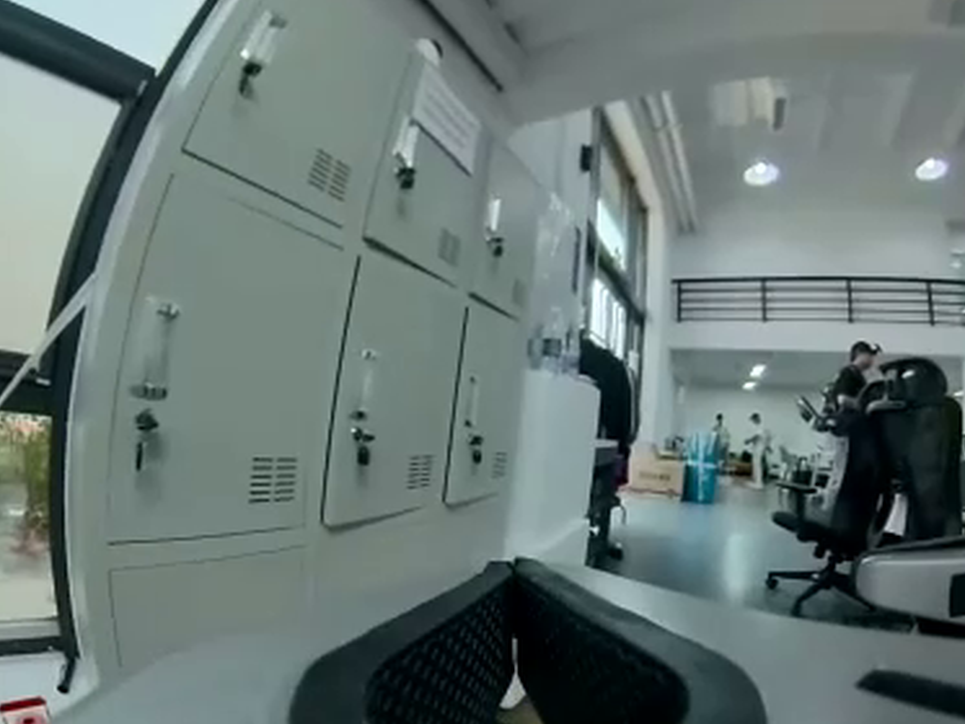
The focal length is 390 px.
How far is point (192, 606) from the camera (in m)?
0.369
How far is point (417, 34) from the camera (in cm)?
123.5
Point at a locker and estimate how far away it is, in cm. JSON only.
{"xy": [397, 371], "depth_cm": 66.5}
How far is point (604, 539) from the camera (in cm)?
208.8
